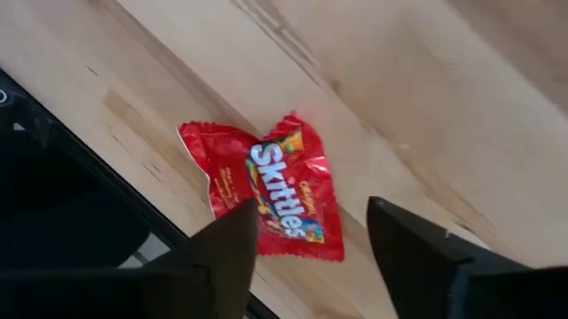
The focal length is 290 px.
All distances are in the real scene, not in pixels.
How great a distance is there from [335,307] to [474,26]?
15.7cm

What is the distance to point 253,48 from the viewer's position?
0.410ft

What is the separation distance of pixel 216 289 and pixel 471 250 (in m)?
0.058

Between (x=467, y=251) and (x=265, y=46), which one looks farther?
(x=265, y=46)

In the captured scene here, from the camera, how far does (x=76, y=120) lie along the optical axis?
7.01 inches

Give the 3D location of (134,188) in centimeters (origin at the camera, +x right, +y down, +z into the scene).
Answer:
(-10.1, 1.8, 18.6)

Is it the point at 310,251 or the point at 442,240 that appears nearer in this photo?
the point at 442,240

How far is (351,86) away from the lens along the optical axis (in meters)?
0.119

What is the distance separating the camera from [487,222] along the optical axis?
123 mm

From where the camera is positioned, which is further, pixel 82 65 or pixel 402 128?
pixel 82 65

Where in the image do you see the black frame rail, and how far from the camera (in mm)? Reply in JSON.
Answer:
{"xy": [114, 185], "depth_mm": 190}

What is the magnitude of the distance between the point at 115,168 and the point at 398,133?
0.171 metres

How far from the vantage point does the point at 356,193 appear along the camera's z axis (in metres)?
0.137

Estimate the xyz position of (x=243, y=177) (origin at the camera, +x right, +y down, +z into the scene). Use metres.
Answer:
(-0.022, 0.009, 0.140)

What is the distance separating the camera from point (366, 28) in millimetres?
109

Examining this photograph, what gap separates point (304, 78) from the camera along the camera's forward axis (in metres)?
0.123

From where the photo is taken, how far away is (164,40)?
0.450ft

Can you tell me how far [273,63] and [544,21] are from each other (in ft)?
0.310
